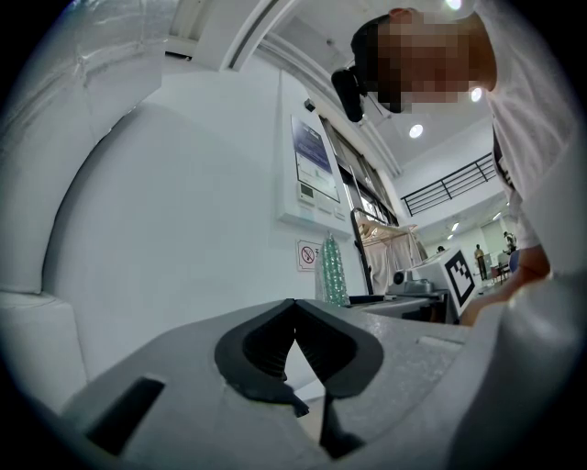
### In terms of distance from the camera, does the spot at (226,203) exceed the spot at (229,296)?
Yes

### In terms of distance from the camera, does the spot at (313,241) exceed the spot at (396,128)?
No

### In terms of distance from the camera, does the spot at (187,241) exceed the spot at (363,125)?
No

